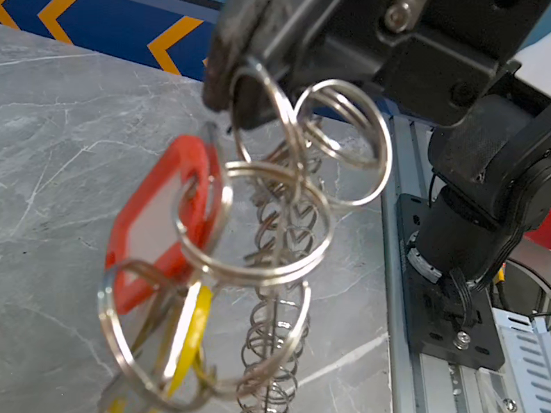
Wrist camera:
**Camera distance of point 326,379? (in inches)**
approx. 11.8 in

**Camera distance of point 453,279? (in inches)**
approx. 15.0 in

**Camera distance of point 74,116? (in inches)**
approx. 19.2 in

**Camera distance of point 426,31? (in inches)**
approx. 5.7 in

